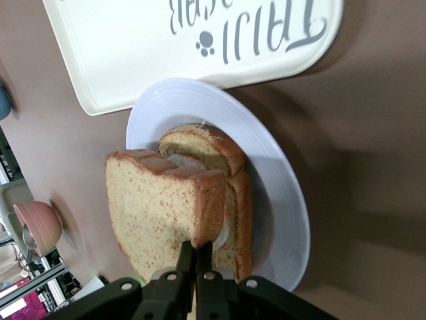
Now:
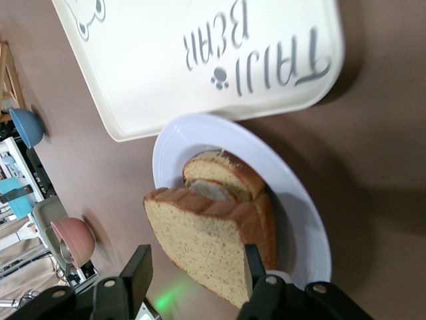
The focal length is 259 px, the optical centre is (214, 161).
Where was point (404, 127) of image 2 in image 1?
[398, 98]
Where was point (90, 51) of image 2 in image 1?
[65, 12]
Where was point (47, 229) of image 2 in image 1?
[10, 214]
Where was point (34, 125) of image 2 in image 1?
[1, 98]
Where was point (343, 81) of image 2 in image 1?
[338, 46]
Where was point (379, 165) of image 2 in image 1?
[368, 140]
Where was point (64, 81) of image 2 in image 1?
[36, 47]
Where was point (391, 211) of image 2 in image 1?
[376, 191]
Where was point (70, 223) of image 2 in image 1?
[35, 206]
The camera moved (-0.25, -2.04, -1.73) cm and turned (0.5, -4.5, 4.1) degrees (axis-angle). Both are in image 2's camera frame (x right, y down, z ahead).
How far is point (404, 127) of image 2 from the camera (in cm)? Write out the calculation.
Match in image 1: (398, 98)
Lens distortion: small
Without the rotation = (398, 98) rotated by (-0.5, 4.5, -4.1) degrees = (425, 82)
Parallax in y = 82 - 127 = -45 px
Pixels from centre = 82 - 161 = -79 px
Depth = (focal length × move down - pixels from centre × move ahead) / parallax = (259 × (-2.04) - (-79) × (-1.73)) / (-45) = (-528.36 - 136.67) / (-45) = -665.03 / (-45) = 14.8 cm
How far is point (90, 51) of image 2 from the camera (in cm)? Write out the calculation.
Match in image 1: (65, 12)
Lens distortion: small
Without the rotation = (65, 12) rotated by (-0.5, 4.5, -4.1) degrees = (82, 31)
Parallax in y = 31 - 51 = -20 px
Pixels from centre = 31 - 161 = -130 px
Depth = (focal length × move down - pixels from centre × move ahead) / parallax = (259 × (-2.04) - (-130) × (-1.73)) / (-20) = (-528.36 - 224.9) / (-20) = -753.26 / (-20) = 37.7 cm
